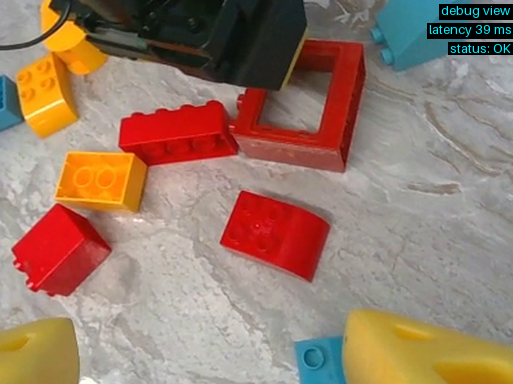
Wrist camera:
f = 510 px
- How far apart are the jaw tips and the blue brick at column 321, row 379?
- 141 mm
